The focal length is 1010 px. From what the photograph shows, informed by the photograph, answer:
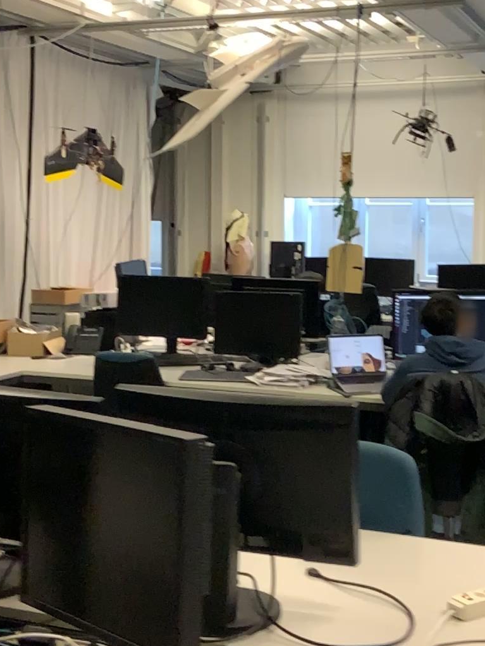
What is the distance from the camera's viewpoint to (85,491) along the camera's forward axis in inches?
65.6

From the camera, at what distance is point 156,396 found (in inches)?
89.7

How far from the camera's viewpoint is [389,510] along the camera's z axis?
274 cm

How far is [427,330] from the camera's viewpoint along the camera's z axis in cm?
441

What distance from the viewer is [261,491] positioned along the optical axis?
2129mm

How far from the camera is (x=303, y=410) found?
208 cm

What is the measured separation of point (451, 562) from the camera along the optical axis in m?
2.43
